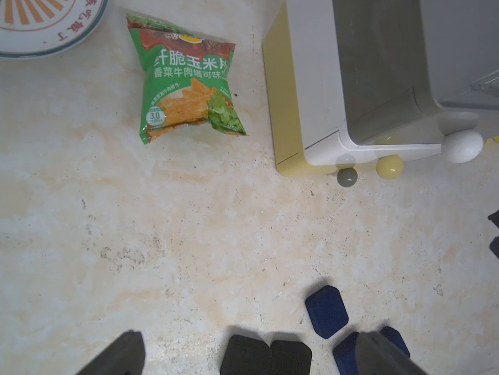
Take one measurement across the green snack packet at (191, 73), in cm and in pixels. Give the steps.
Physical size ~ 9.6 cm
Edge pixels: (144, 79), (228, 69)
Size in pixels = sqrt((228 - 144)**2 + (79 - 69)**2) = 85 px
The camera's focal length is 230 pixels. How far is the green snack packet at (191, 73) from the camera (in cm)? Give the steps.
Distance = focal length * physical size / size in pixels = 230 * 9.6 / 85 = 26.0 cm
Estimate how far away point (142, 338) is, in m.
0.094
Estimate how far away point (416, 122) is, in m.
0.161
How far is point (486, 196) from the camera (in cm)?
52.6
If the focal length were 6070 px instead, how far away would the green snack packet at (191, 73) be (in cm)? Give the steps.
Distance = focal length * physical size / size in pixels = 6070 * 9.6 / 85 = 685.6 cm
